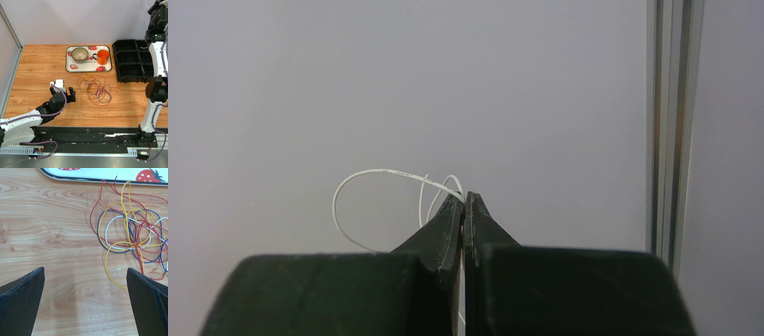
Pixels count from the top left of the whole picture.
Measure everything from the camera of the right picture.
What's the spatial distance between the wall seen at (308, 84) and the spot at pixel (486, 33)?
6.1 inches
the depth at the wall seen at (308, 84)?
9.7 inches
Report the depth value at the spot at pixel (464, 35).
10.0 inches
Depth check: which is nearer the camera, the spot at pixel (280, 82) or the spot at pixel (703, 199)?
the spot at pixel (280, 82)
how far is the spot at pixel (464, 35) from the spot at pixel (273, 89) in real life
6.4 inches
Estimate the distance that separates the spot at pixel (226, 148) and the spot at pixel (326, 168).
3.2 inches
